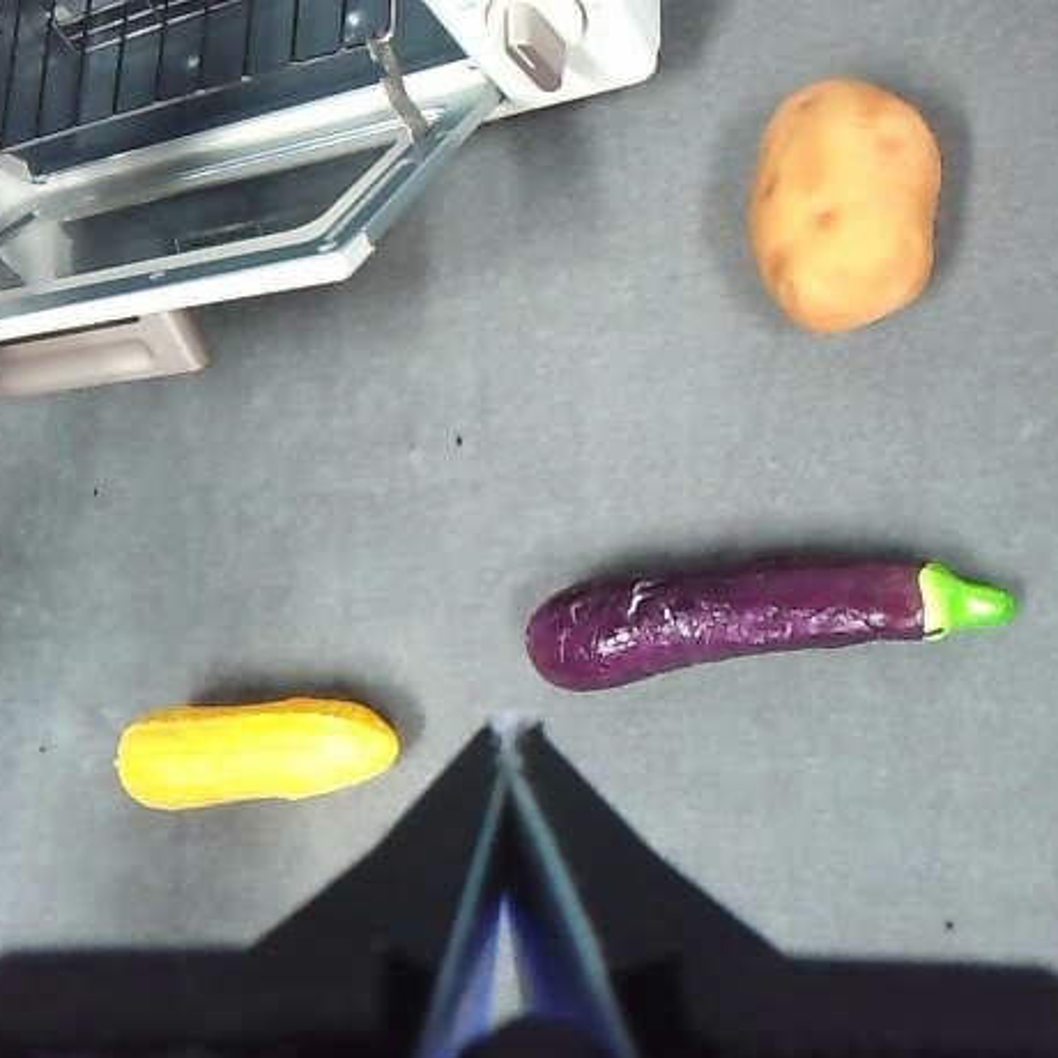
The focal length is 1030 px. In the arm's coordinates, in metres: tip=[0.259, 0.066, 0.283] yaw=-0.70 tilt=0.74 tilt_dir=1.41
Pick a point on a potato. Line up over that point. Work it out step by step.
Potato: at (845, 205)
Where the gripper would land: (827, 794)
Gap right in the picture ≈ 0.026 m
Gap up in the picture ≈ 0.193 m
Picture right, in the arm's axes = (cos(yaw), sin(yaw)) = (cos(-0.70), sin(-0.70)) = (0.765, -0.644)
Picture up, in the arm's axes = (-sin(yaw), cos(yaw)) = (0.644, 0.765)
Move = gap right × picture right + gap up × picture up = 0.026 × (0.765, -0.644) + 0.193 × (0.644, 0.765) = (0.144, 0.131) m
Target = tip + move = (0.259, 0.066) + (0.144, 0.131) = (0.403, 0.197) m
Length of the move = √(0.144² + 0.131²) = 0.195 m
Lined up before the move (within 0.02 m)? 0.195 ≥ 0.02, so no
